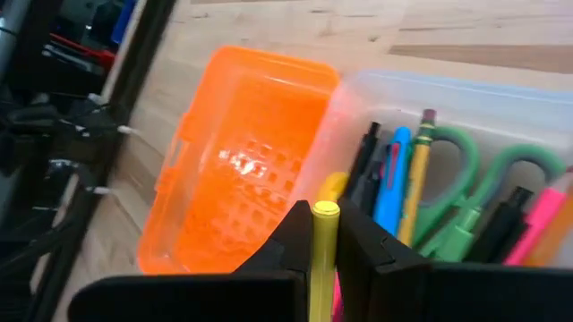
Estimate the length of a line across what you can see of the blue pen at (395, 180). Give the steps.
Physical size ~ 1.2 cm
Edge pixels: (382, 178), (406, 182)
Apparent size = sqrt((406 - 382)**2 + (182 - 178)**2) = 24 px
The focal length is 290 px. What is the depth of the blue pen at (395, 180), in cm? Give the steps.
Distance = focal length * physical size / apparent size = 290 * 1.2 / 24 = 14.5 cm
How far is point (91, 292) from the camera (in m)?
0.035
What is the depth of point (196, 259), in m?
0.268
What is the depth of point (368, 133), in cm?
18.8
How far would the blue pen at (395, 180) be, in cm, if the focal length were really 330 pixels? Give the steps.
Distance = focal length * physical size / apparent size = 330 * 1.2 / 24 = 16.5 cm
